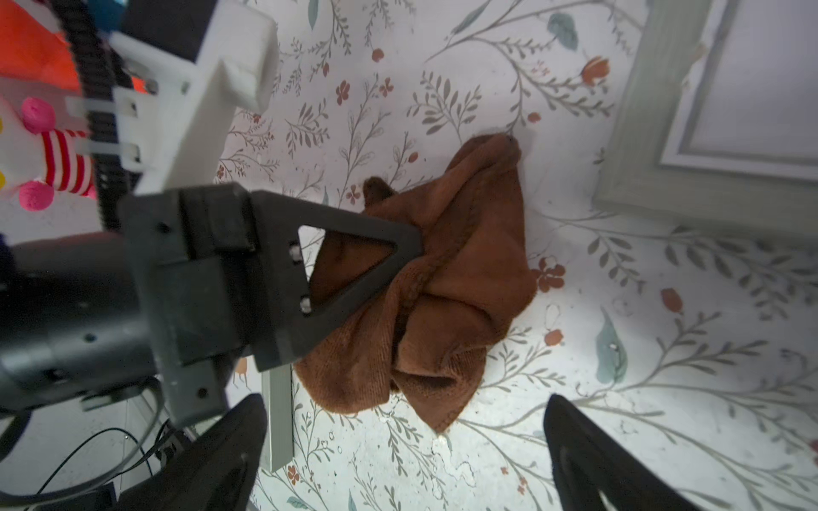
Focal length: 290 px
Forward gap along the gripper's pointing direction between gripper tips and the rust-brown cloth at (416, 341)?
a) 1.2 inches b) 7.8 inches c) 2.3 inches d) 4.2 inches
a
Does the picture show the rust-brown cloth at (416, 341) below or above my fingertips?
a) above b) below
a
